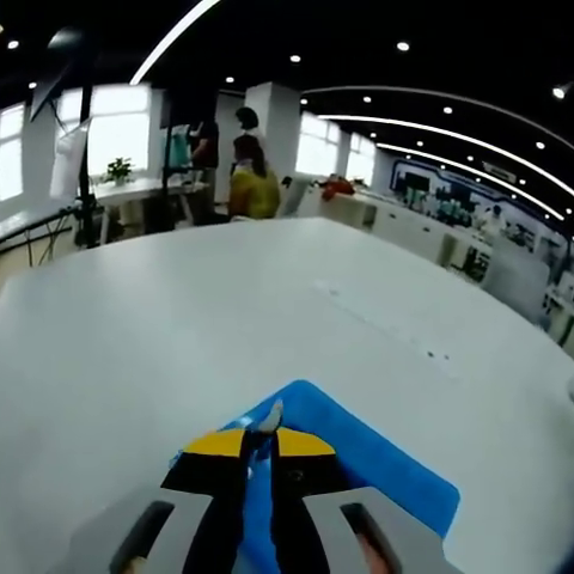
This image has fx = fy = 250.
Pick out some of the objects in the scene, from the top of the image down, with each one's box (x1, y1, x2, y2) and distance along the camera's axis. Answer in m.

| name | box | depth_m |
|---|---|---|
| green potted plant | [106, 158, 132, 185] | 2.300 |
| red cloth | [322, 179, 355, 201] | 2.608 |
| white cabinet | [298, 185, 322, 218] | 2.780 |
| white cabinet | [320, 194, 368, 228] | 2.807 |
| white cabinet | [372, 206, 407, 249] | 2.153 |
| white cabinet | [403, 214, 446, 263] | 1.896 |
| blue tray | [224, 380, 459, 573] | 0.152 |

